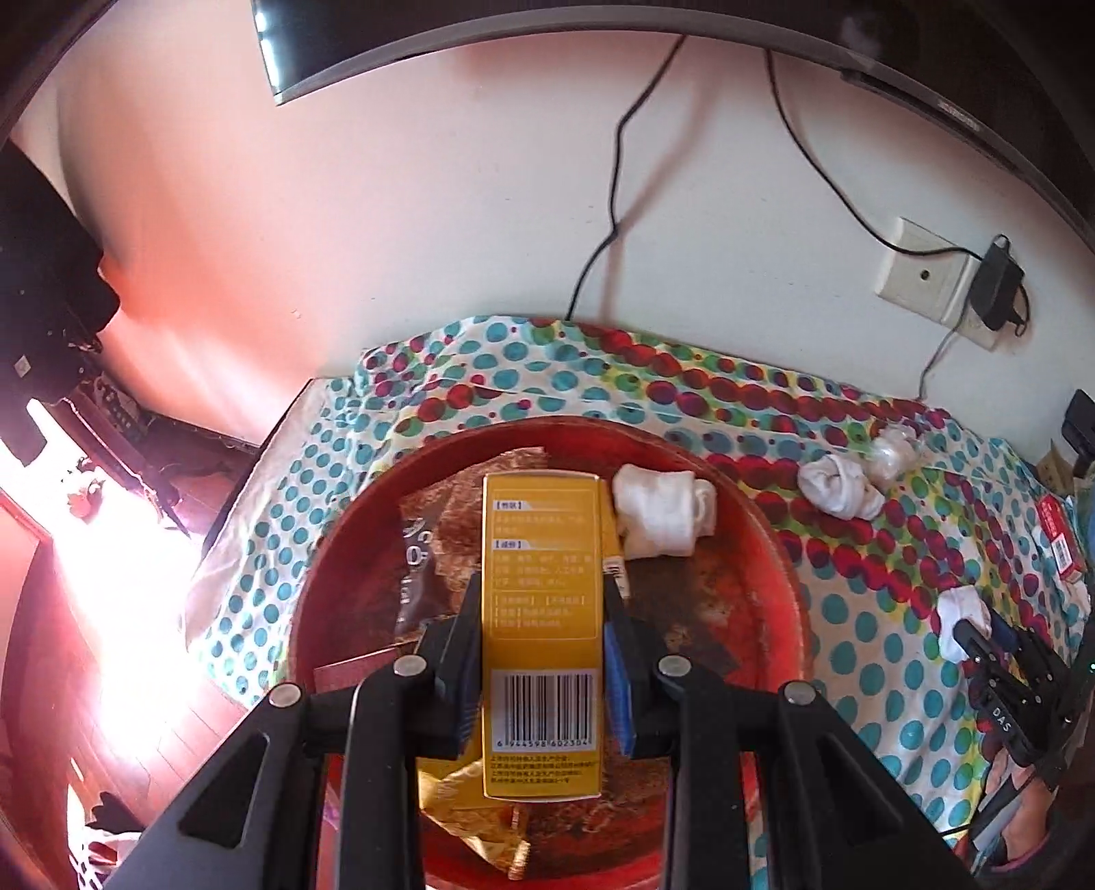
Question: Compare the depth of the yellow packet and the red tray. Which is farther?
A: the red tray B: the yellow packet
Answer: A

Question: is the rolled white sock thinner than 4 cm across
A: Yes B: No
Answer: B

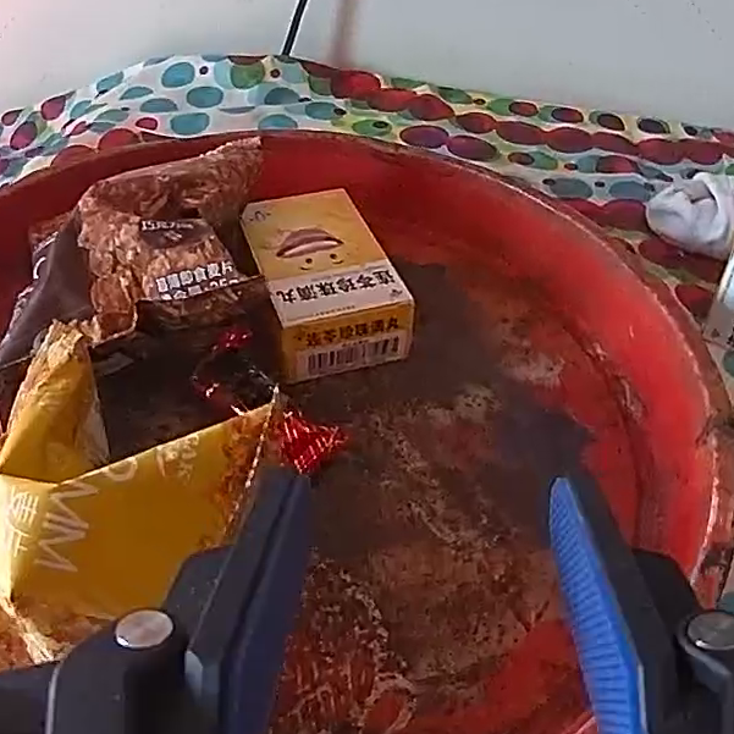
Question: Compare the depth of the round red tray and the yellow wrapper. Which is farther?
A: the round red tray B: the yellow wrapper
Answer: A

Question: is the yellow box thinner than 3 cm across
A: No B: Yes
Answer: A

